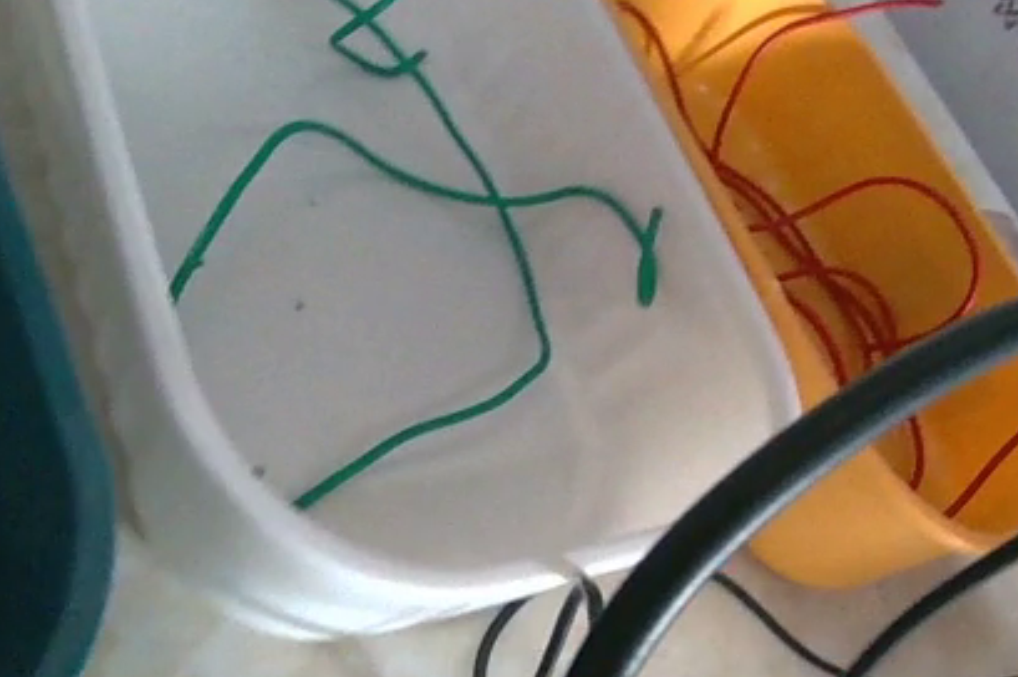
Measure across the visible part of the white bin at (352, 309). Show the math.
Actual size ~ 16.1 cm
Edge pixels: (73, 260), (654, 112)
Size in the image = sqrt((654 - 73)**2 + (260 - 112)**2) = 600 px
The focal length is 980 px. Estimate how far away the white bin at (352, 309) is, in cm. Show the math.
Distance from the camera = focal length * actual size / size in the image = 980 * 16.1 / 600 = 26.3 cm
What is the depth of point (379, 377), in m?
0.263
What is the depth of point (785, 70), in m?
0.415
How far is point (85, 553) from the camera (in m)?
0.136
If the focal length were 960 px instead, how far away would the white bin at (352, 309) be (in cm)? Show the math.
Distance from the camera = focal length * actual size / size in the image = 960 * 16.1 / 600 = 25.8 cm
